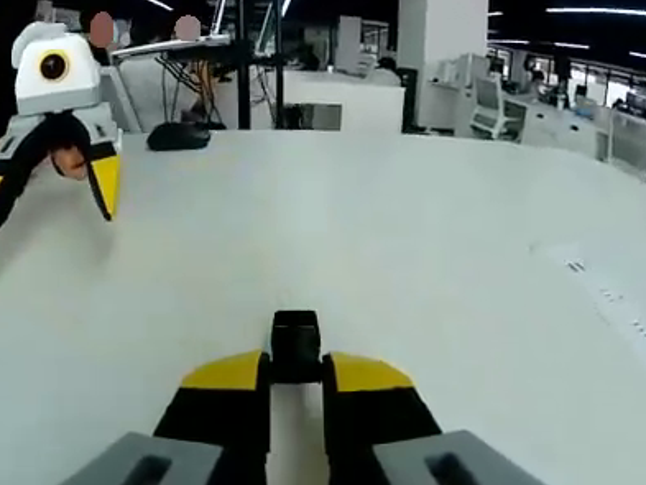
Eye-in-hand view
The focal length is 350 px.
how far away is the spot at [558, 152] from the camera in this shot Answer: 681 millimetres
Looking at this photo, is the white pillar at [439, 18] or the white table at [466, 257] farther from where the picture was taken? Answer: the white pillar
need distance the white table at [466, 257] to the white pillar at [439, 18] Answer: 4870 millimetres
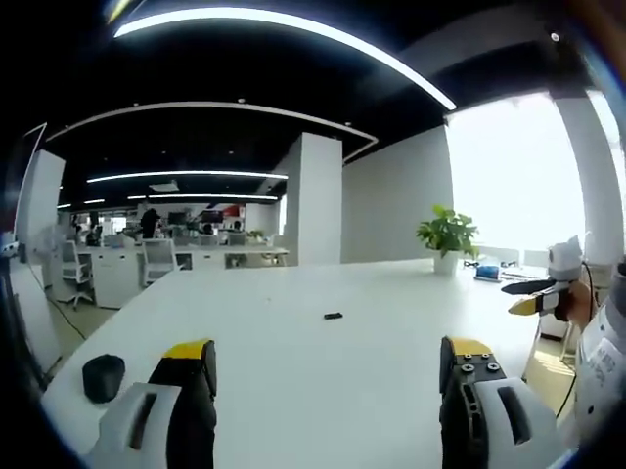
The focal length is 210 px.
how far away is the white table at [293, 391] from the camera in this shot Answer: 210 millimetres
Looking at this photo, is the potted plant at [448, 237] or the small black buckle at [334, 316] farther from where the picture was taken? Answer: the potted plant
need distance the small black buckle at [334, 316] to the potted plant at [448, 237] Answer: 795 millimetres
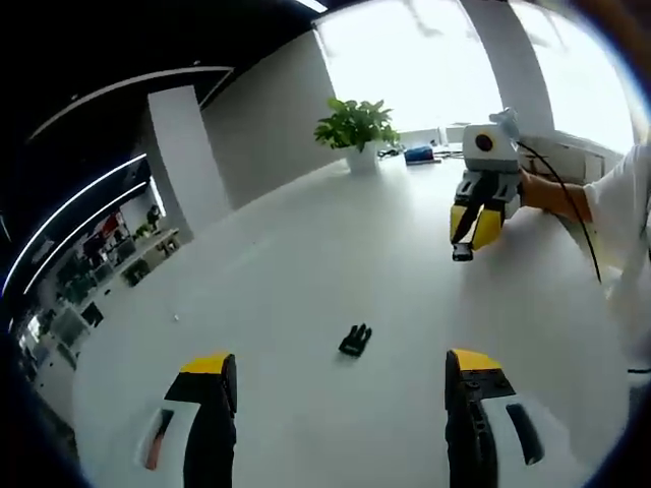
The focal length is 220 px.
how far away is the potted plant at [353, 128] from the camera in this shot Answer: 793 millimetres
Looking at this photo, is the spot at [490, 292] or the table at [304, 244] farther from where the picture was taken? Answer: the table at [304, 244]
need distance the potted plant at [353, 128] to the table at [304, 244] Answer: 659 millimetres
